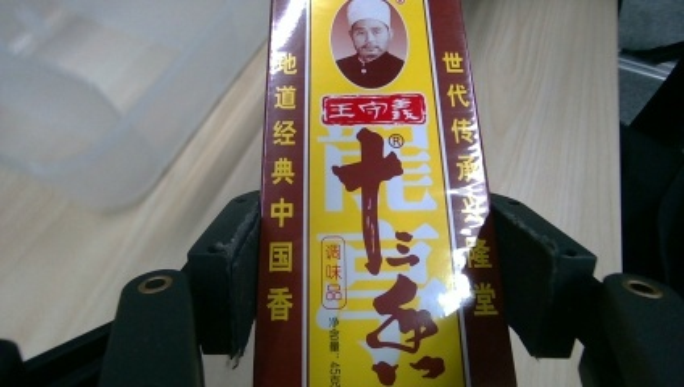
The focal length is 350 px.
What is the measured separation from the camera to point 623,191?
27.2 cm

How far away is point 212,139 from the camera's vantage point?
0.625 feet

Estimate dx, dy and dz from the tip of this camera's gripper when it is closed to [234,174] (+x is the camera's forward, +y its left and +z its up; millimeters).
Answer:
(68, 65, 17)

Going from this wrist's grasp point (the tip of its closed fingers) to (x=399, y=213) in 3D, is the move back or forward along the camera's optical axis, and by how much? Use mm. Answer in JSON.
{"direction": "back", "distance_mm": 34}

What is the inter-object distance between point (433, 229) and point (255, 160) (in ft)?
0.42

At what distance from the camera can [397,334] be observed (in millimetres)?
73

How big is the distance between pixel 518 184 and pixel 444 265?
135 mm

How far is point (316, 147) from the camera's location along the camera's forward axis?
84 millimetres

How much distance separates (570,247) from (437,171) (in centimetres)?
3.1

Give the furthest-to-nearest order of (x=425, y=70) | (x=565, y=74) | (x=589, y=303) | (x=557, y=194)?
(x=565, y=74), (x=557, y=194), (x=425, y=70), (x=589, y=303)

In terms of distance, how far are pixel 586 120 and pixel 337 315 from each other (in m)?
0.22

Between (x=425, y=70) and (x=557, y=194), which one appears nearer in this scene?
(x=425, y=70)

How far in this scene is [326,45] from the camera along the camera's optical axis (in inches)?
3.62

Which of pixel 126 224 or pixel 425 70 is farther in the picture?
pixel 126 224

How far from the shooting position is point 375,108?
87mm

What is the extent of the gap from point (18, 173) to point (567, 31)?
349 millimetres

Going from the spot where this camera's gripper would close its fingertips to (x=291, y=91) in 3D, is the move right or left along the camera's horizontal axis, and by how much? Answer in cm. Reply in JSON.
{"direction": "left", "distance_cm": 2.2}

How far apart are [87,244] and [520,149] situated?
0.748 feet

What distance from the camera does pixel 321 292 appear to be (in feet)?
0.25

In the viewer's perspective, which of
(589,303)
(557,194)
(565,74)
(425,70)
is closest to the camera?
(589,303)

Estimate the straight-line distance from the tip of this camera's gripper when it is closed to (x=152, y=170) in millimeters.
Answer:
116

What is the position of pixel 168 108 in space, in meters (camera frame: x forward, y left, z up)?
(0.156, 0.078, 0.038)

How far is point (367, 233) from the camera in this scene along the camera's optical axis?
0.08 meters

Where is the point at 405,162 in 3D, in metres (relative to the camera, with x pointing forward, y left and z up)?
(0.083, -0.015, 0.008)

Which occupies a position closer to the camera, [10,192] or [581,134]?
[10,192]

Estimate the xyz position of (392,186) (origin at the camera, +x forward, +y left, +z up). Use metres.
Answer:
(0.082, -0.012, 0.002)

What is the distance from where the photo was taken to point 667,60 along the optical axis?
1164 millimetres
